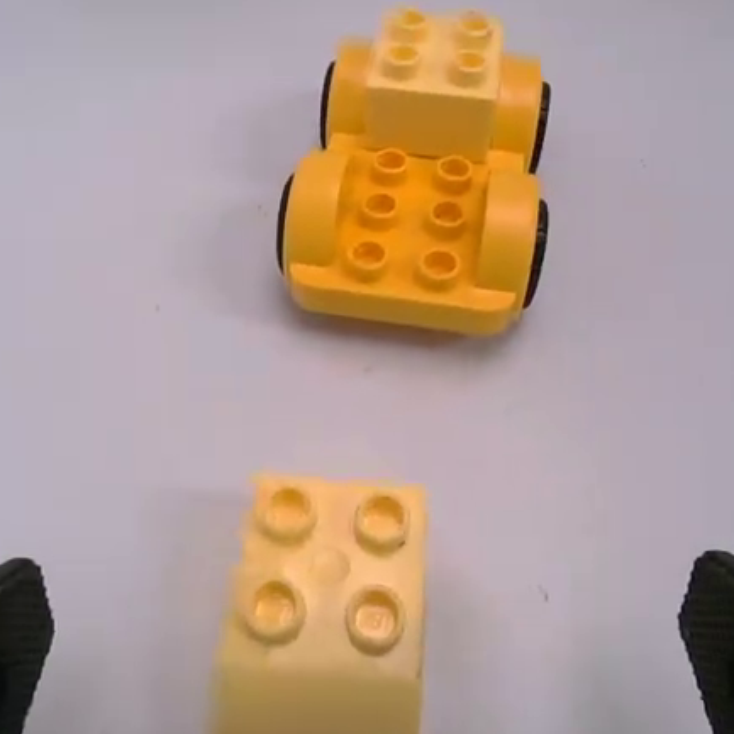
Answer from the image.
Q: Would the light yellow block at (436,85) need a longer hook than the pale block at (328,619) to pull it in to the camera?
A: Yes
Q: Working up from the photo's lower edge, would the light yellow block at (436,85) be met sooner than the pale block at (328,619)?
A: No
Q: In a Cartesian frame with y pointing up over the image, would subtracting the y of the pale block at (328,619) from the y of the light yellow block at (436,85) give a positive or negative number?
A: Positive
